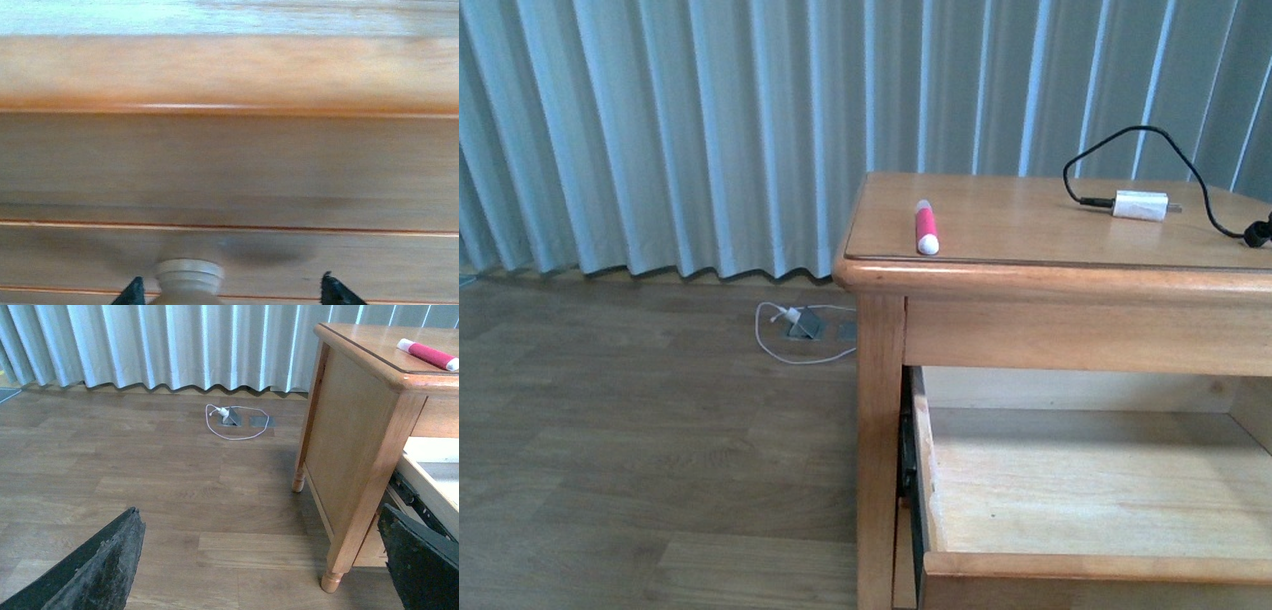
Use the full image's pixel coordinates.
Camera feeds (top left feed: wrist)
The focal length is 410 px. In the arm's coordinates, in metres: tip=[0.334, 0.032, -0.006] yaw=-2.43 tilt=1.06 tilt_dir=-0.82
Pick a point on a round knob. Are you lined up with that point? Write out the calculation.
Round knob: pixel (189, 301)
Spot straight below the gripper: (227, 288)
Error right in the image ≈ -0.009 m
Error up in the image ≈ -0.004 m
Image right, in the arm's axes = (cos(yaw), sin(yaw)) = (cos(-2.43), sin(-2.43)) = (-0.757, -0.653)
Image up, in the arm's axes = (-sin(yaw), cos(yaw)) = (0.653, -0.757)
Move = error right × image right + error up × image up = -0.009 × (-0.757, -0.653) + (-0.004) × (0.653, -0.757) = (0.004, 0.009) m
Goal = tip + move = (0.334, 0.032) + (0.004, 0.009) = (0.338, 0.041) m
Distance to move = √(0.004² + 0.009²) = 0.010 m
Lined up (within 0.02 m)? 0.010 < 0.02, so yes
